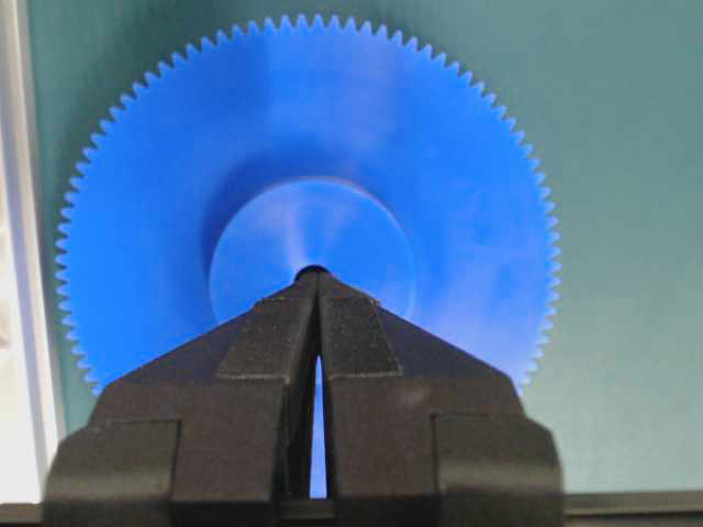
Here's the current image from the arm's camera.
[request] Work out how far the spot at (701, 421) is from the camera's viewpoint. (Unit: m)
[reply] 0.256
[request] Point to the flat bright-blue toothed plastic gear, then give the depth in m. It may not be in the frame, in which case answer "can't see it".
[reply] (313, 197), 0.212 m
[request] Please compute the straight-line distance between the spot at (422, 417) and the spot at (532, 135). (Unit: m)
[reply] 0.168
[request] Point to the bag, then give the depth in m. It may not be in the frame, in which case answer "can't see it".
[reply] can't see it
